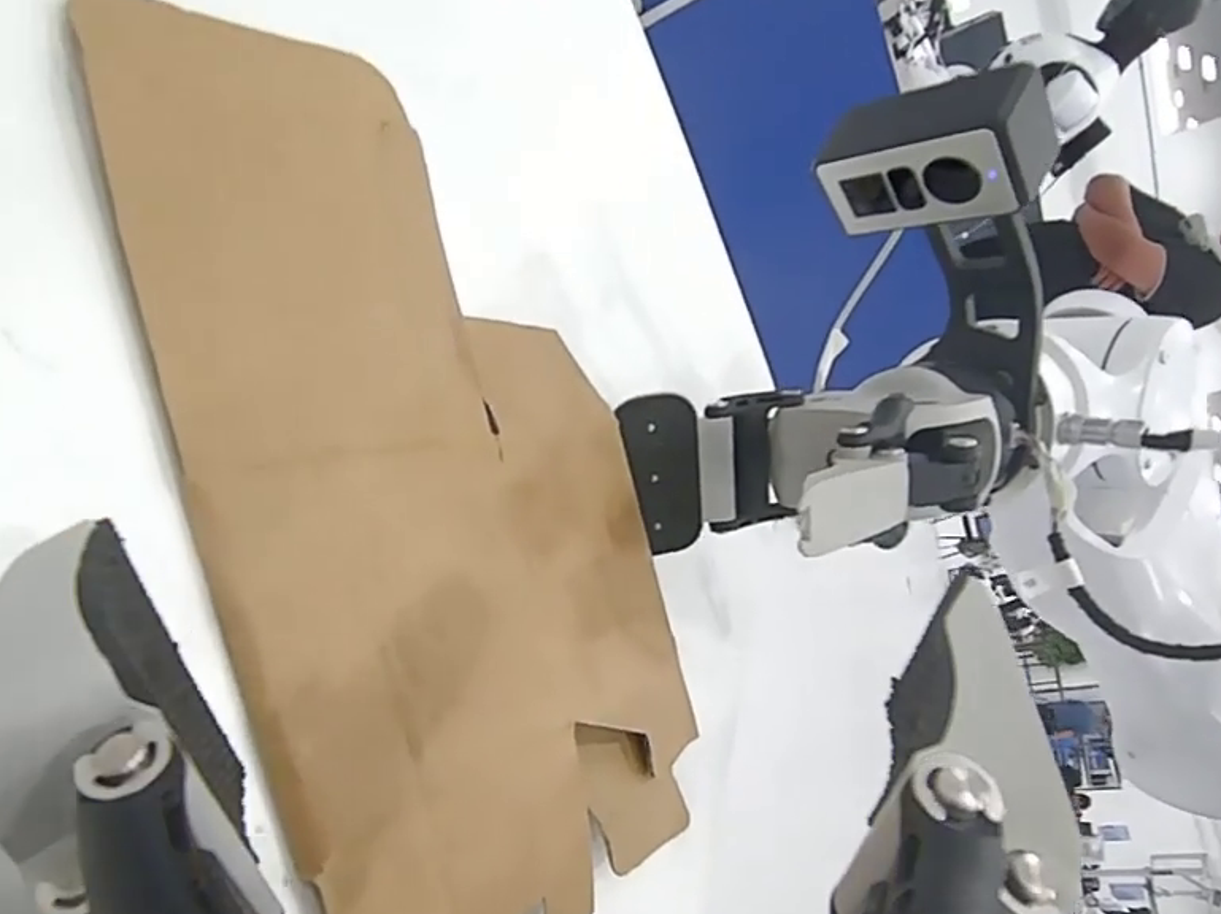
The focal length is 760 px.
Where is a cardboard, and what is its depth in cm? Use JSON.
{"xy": [405, 487], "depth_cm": 19.0}
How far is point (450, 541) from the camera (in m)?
0.200
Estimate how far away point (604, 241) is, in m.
0.336
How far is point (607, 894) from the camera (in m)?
0.238
